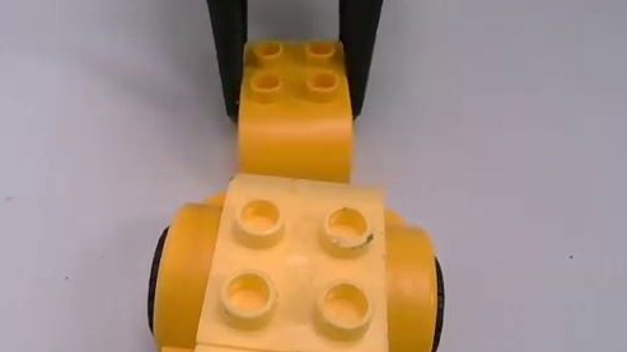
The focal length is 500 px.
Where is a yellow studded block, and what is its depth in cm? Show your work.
Position in the image: (298, 280)
Edge pixels: (213, 257), (384, 277)
Apparent size = √((384 − 213)² + (277 − 257)²) = 172 px
Real size ≈ 3.1 cm
Depth = focal length × real size / apparent size = 500 × 3.1 / 172 = 9.0 cm
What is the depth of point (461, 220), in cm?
14.5
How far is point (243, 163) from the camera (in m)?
0.14
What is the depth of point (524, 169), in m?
0.16
